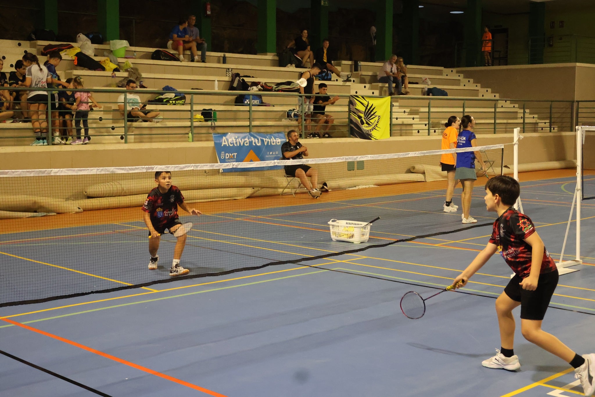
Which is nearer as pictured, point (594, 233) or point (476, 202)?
point (594, 233)

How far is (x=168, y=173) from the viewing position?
27.2 ft

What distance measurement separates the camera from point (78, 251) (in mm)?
9844

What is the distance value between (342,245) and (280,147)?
7889mm

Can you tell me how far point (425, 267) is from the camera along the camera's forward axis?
28.3 ft

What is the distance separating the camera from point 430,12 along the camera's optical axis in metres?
36.9

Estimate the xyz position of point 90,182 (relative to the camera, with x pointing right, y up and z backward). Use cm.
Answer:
(-453, 36, -1459)

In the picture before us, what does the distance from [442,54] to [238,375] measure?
36067mm

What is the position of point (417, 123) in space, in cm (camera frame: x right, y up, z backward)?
(400, 251, -2228)

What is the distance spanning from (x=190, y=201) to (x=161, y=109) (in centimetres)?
317

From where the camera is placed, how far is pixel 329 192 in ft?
57.4

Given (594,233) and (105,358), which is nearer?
(105,358)

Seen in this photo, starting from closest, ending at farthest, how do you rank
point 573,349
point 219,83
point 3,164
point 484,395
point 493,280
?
1. point 484,395
2. point 573,349
3. point 493,280
4. point 3,164
5. point 219,83

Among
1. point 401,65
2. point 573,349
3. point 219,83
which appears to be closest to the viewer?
point 573,349

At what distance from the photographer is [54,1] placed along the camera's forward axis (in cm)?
2230

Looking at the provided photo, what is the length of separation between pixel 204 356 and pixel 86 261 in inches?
170

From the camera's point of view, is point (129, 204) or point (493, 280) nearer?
point (493, 280)

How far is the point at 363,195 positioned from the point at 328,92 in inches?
270

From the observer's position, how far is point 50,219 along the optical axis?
1296 centimetres

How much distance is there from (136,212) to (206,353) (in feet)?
29.8

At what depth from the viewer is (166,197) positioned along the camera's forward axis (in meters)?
8.40

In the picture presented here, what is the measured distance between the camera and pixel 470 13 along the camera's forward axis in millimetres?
31547

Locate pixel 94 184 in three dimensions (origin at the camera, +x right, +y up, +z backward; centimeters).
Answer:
(-444, 31, -1459)
